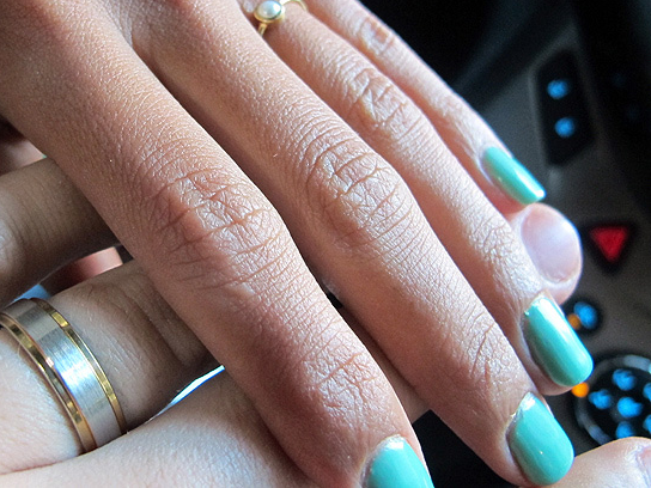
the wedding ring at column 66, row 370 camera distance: 11.1 centimeters
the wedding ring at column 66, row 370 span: 2.1 centimeters
